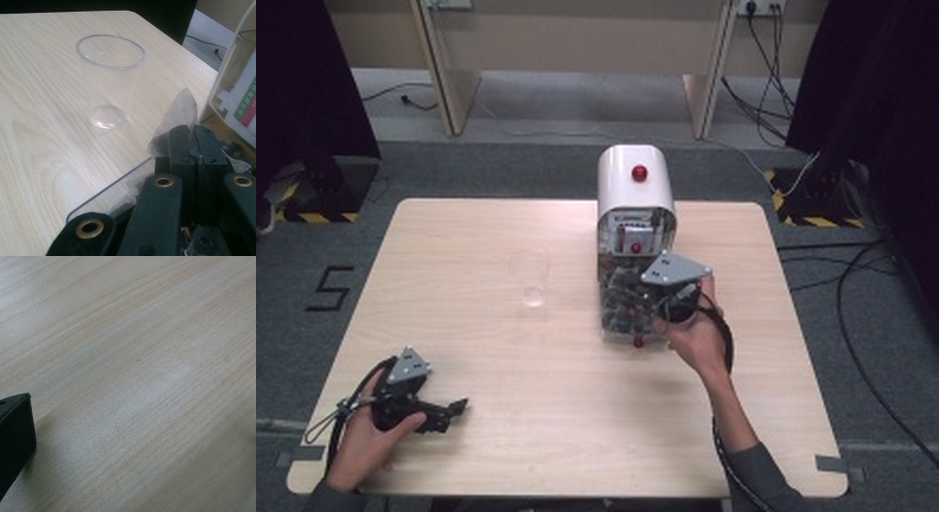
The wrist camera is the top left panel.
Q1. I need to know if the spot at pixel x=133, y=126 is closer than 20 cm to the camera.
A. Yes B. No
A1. B.

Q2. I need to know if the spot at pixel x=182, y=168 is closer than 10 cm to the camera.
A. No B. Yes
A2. B.

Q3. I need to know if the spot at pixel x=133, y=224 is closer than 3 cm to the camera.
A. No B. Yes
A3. A.

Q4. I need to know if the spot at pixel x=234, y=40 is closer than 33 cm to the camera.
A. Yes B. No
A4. A.

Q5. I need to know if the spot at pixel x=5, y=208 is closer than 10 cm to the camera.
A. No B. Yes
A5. A.

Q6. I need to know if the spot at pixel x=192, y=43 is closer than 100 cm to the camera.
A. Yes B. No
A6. B.

